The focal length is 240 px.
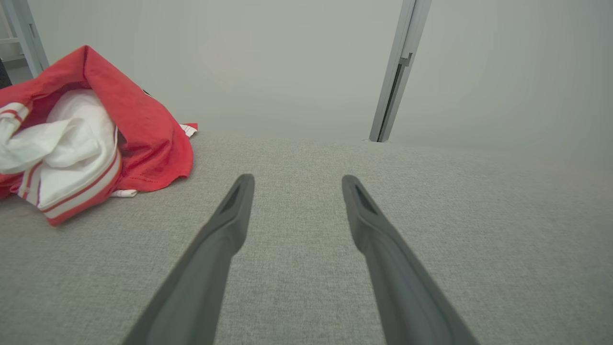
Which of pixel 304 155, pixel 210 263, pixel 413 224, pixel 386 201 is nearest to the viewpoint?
pixel 210 263

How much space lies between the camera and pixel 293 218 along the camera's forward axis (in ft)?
0.796

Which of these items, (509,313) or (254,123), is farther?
(254,123)

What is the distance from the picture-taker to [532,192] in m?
0.320

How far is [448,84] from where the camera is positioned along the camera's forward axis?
671 millimetres

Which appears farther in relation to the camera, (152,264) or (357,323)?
(152,264)

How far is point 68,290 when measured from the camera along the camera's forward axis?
17.0 cm

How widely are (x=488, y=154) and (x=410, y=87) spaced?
33.2 centimetres

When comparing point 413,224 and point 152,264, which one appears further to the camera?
point 413,224

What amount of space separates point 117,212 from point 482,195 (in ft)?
1.406

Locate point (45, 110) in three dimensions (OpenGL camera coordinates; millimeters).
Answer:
(-278, 60, -236)

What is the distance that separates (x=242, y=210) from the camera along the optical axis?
3.30 inches

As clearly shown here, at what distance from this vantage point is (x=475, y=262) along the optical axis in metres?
0.212

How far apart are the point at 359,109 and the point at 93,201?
644mm

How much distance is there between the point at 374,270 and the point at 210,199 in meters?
0.227

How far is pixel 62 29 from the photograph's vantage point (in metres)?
0.596

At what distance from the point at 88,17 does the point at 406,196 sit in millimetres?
866

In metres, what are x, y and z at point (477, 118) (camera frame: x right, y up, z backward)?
(0.534, 0.150, -0.722)

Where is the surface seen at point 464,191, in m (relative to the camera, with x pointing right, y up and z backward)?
(0.209, -0.034, -0.308)

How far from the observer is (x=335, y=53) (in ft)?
2.066

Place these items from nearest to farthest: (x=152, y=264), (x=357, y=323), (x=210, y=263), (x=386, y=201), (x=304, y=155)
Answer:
(x=210, y=263), (x=357, y=323), (x=152, y=264), (x=386, y=201), (x=304, y=155)

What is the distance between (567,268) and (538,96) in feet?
2.347

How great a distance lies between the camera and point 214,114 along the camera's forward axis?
2.379ft
